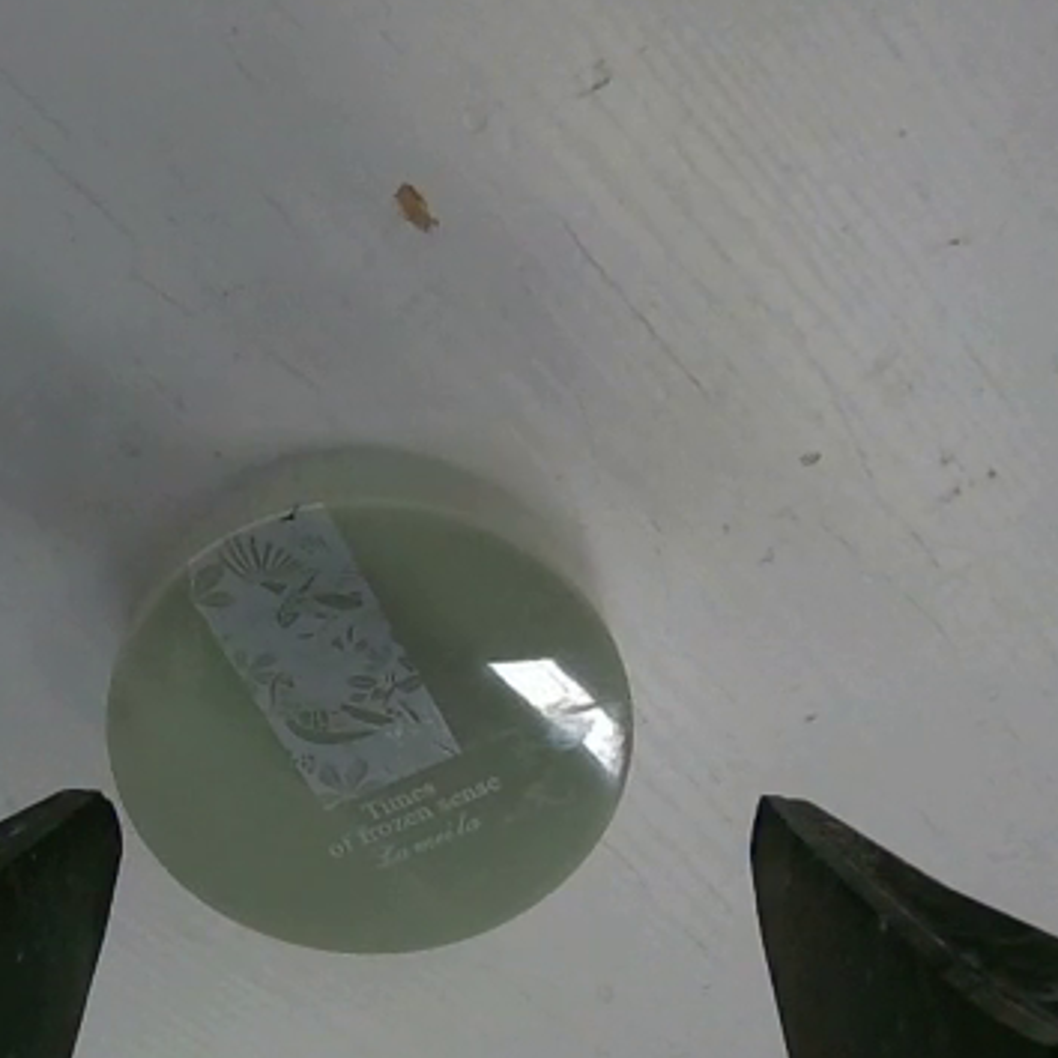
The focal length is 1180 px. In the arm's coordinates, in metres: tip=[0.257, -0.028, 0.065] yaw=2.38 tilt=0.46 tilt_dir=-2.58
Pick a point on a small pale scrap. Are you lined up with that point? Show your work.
Small pale scrap: at (410, 195)
Going straight down, the gripper lands at: (417, 739)
Gap right in the image ≈ 0.002 m
Gap up in the image ≈ 0.071 m
Image right, in the arm's axes = (cos(yaw), sin(yaw)) = (cos(2.38), sin(2.38)) = (-0.724, 0.690)
Image up, in the arm's axes = (-sin(yaw), cos(yaw)) = (-0.690, -0.724)
Move = gap right × image right + gap up × image up = 0.002 × (-0.724, 0.690) + 0.071 × (-0.690, -0.724) = (-0.050, -0.050) m
Goal = tip + move = (0.257, -0.028) + (-0.050, -0.050) = (0.207, -0.078) m
Distance to move = √((-0.050)² + (-0.050)²) = 0.071 m
Lined up (within 0.02 m)? 0.071 ≥ 0.02, so no
